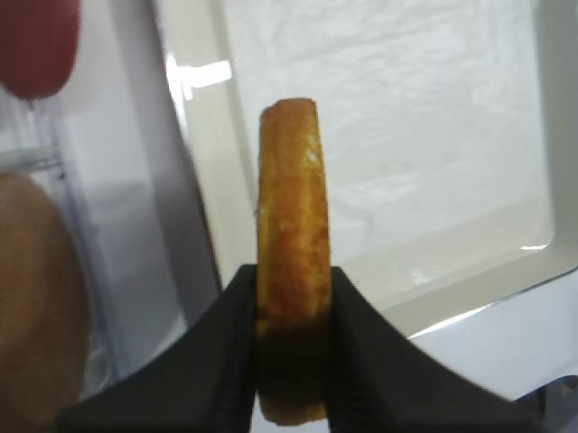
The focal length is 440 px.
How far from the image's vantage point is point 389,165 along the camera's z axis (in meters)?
0.274

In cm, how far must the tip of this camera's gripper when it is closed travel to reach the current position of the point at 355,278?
16.1

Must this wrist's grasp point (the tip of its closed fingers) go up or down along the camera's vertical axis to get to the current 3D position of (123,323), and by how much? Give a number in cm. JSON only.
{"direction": "down", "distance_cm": 4.0}

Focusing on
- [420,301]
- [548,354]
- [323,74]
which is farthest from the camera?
[548,354]

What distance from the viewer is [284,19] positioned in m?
0.244

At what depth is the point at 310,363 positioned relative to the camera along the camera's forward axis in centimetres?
9.5

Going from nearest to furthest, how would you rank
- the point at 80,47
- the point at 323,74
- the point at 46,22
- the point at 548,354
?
1. the point at 46,22
2. the point at 80,47
3. the point at 323,74
4. the point at 548,354

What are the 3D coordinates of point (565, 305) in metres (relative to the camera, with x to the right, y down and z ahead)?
(0.204, 0.081, 0.330)

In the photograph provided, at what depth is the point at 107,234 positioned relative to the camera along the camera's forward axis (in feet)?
0.761

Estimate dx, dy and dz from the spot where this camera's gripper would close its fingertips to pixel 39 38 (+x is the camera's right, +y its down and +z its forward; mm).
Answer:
(-92, -85, 41)

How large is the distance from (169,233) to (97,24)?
0.111 metres

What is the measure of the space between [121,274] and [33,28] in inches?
4.99

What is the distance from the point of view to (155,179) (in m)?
0.236

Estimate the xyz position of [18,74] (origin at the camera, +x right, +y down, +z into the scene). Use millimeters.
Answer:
(-107, -48, 176)

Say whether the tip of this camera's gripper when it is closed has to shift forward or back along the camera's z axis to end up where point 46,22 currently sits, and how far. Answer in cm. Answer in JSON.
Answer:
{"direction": "forward", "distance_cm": 3.7}

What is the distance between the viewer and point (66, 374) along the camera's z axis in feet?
0.552

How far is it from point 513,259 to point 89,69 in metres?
0.290

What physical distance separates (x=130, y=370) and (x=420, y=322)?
0.592 feet

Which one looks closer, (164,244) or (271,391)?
(271,391)

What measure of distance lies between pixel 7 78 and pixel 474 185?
0.265 m

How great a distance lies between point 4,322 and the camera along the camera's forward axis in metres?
0.140

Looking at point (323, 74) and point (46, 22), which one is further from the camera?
point (323, 74)

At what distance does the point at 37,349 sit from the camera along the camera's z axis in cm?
15.3

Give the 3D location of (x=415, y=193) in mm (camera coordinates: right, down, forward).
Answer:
(80, -2, 281)

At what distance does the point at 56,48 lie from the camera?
163 mm

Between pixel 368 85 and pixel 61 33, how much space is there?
0.165 meters

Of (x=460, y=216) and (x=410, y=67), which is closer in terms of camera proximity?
(x=410, y=67)
